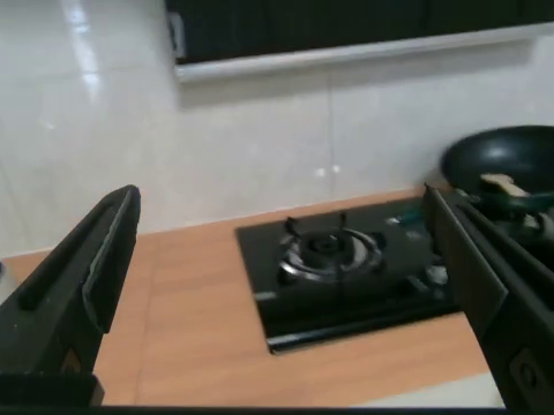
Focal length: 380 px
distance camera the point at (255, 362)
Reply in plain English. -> Roughly 54 cm from the viewpoint.
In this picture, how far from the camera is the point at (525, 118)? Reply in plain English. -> Its depth is about 106 cm.
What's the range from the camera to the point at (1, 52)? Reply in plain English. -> Approximately 72 cm.
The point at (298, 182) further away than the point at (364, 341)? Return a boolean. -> True
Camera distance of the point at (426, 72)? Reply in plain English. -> Its depth is about 94 cm.
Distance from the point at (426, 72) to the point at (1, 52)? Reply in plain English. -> Approximately 94 cm.
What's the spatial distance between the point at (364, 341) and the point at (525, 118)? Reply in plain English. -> Around 86 cm.
